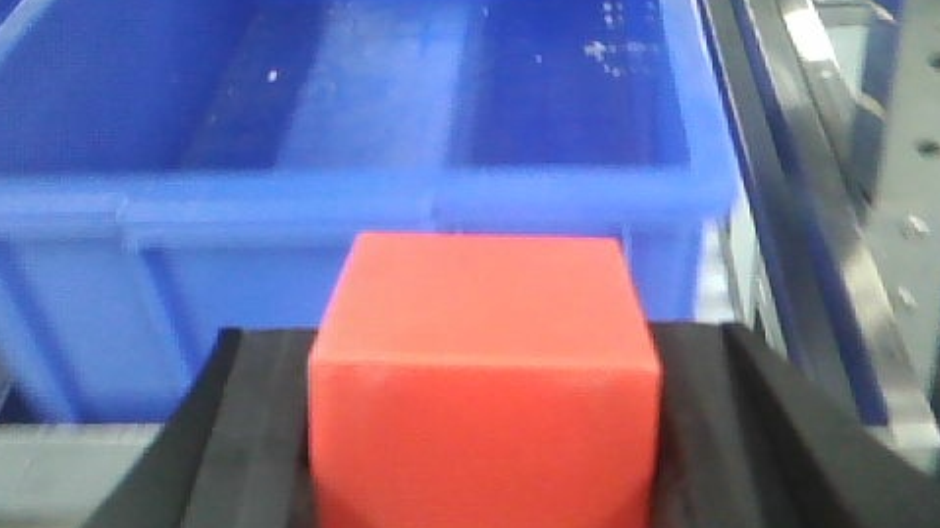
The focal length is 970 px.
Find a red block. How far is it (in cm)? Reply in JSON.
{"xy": [483, 428], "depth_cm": 9.1}
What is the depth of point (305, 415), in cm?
9.4
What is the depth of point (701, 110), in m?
0.389
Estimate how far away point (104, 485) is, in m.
0.492
